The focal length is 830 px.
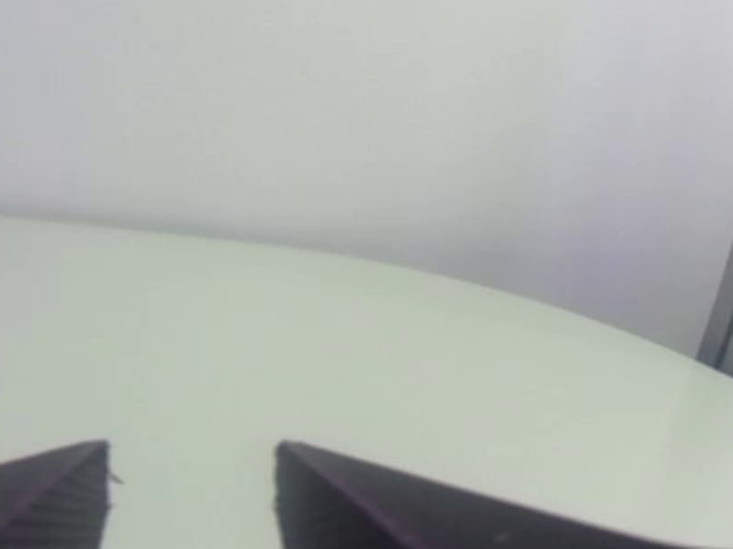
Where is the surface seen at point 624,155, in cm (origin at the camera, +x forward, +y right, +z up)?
(86.8, 28.5, 12.5)

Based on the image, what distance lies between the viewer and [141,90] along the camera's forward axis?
28.26 inches

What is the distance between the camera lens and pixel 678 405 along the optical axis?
616mm

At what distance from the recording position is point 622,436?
1.799 ft

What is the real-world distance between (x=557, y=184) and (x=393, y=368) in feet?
1.210

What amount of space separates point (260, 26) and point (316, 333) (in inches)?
11.61

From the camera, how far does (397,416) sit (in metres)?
0.519

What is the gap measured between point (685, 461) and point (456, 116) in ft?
1.363

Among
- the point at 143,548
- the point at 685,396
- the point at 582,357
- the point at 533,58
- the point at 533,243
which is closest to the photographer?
the point at 143,548

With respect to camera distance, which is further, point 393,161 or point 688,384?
point 393,161

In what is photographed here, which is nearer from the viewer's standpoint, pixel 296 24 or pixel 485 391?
pixel 485 391

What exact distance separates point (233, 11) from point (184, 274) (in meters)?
0.242

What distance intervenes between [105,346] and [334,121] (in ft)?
1.139

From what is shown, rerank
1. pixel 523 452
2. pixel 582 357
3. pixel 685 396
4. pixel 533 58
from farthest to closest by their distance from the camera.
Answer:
pixel 533 58, pixel 582 357, pixel 685 396, pixel 523 452

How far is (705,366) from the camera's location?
27.82 inches

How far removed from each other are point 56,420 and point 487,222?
538 mm

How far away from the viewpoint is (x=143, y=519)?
366 mm

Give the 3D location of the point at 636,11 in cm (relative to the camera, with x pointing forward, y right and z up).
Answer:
(81.2, 29.5, 27.0)

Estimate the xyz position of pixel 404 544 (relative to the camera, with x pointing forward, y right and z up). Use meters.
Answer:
(0.081, 0.005, -0.027)

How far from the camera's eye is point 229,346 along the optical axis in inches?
22.20

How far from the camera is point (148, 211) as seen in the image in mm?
765

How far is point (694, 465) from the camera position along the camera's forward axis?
1.719 ft
